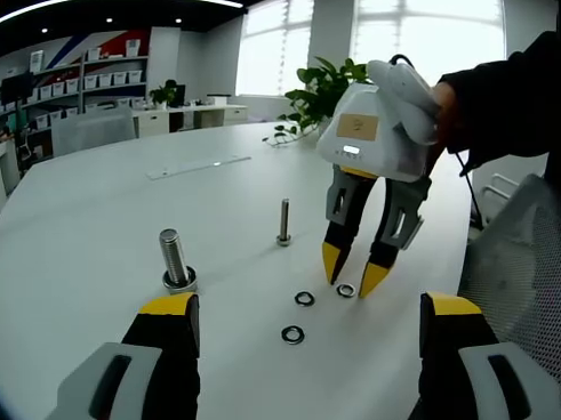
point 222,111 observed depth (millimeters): 3487
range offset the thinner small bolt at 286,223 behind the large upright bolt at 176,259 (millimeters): 97
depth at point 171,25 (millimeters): 4150
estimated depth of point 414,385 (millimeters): 133
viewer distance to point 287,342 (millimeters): 182
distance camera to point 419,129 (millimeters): 109
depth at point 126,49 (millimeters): 3718
